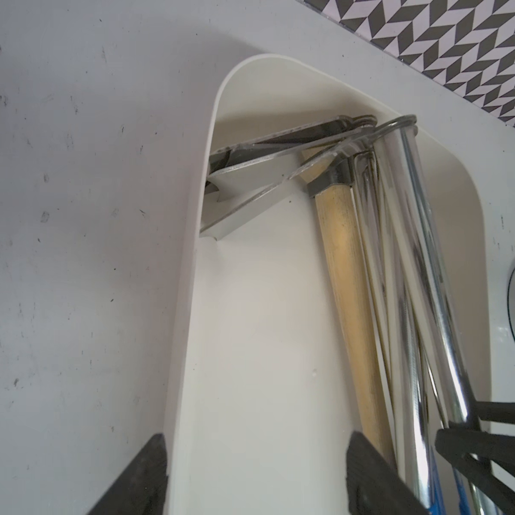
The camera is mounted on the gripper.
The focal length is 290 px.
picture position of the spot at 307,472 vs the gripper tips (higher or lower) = Lower.
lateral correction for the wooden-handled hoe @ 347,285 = Right.
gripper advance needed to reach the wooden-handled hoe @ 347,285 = 16.0 cm.
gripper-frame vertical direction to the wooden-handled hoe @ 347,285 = Down.
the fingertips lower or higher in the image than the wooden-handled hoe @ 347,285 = Lower.
